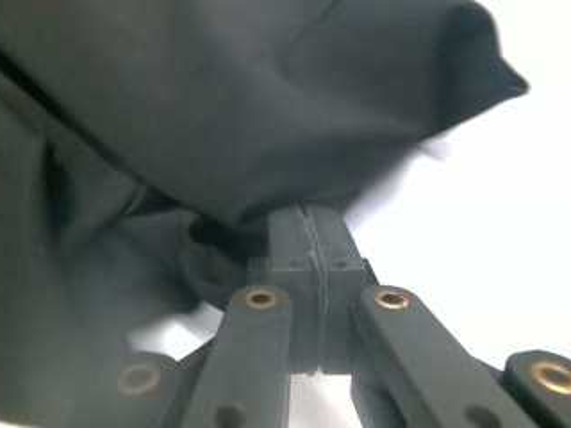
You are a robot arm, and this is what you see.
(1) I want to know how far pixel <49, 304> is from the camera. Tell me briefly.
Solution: Looking through the camera, pixel <49, 304> is about 11.3 centimetres away.
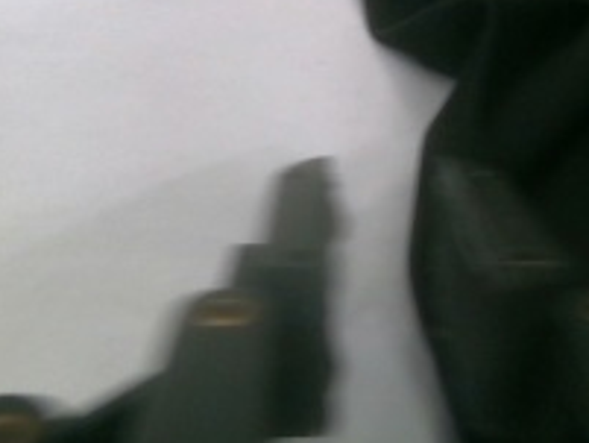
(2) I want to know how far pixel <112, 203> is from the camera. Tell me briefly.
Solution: Looking through the camera, pixel <112, 203> is about 12.1 centimetres away.
